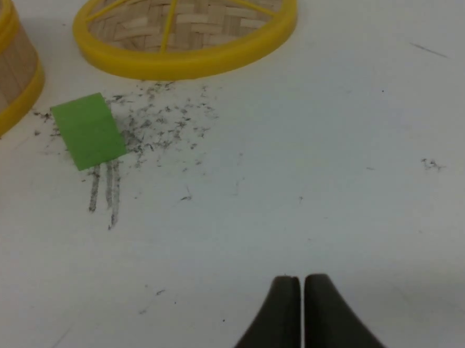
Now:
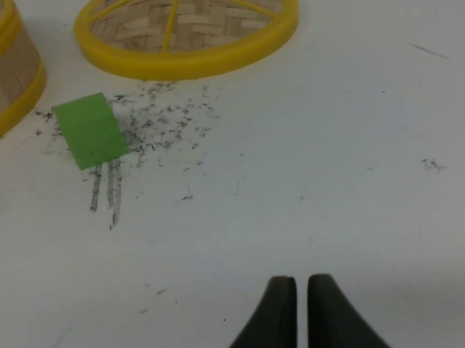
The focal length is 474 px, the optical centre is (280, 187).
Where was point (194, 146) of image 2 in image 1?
[192, 146]
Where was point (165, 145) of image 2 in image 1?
[164, 145]
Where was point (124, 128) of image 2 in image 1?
[122, 128]
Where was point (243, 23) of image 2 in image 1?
[242, 23]
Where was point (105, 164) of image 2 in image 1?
[103, 164]
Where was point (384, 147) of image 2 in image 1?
[383, 147]
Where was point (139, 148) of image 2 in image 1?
[138, 148]
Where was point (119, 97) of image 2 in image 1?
[118, 97]
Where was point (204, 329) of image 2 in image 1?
[203, 330]
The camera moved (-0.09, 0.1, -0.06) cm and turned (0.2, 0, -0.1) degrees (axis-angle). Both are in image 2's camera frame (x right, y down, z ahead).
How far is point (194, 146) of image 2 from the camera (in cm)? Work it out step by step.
In image 1: (192, 146)
Lens distortion: small
Corrected for the turn = (192, 146) rotated by (-0.2, 0, 0.1) degrees = (192, 148)
Parallax in x = 192 - 194 = -2 px, too small to triangulate
Estimated depth ≈ 34.3 cm
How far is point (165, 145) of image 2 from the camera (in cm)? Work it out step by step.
In image 1: (164, 145)
Lens distortion: small
Corrected for the turn = (164, 145) rotated by (-0.2, 0, 0.1) degrees = (164, 146)
Parallax in x = 164 - 165 = -1 px, too small to triangulate
Estimated depth ≈ 34.6 cm
